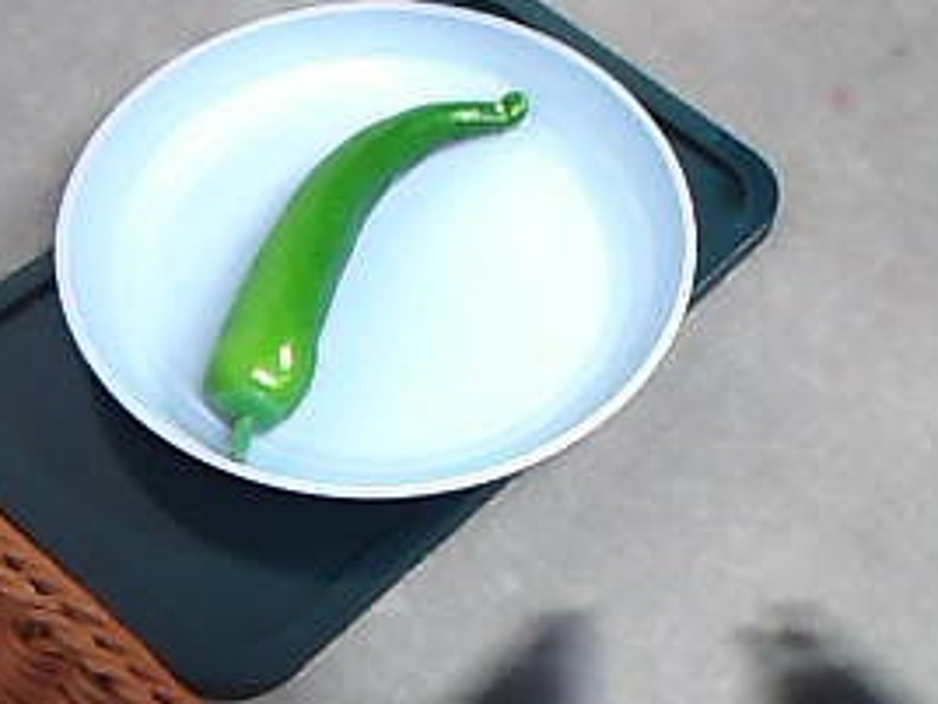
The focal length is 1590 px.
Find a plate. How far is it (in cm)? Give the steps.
Position in the image: (516, 285)
Opposite edges: (57, 250), (694, 250)
Apparent span = 694 - 57 = 637 px
Physical span ≈ 20.2 cm
Depth = focal length * physical span / apparent span = 1590 * 20.2 / 637 = 50.4 cm
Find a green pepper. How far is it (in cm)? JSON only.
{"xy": [257, 380], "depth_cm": 47.8}
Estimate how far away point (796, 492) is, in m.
0.508
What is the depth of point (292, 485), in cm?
46.9
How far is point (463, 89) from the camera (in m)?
0.583
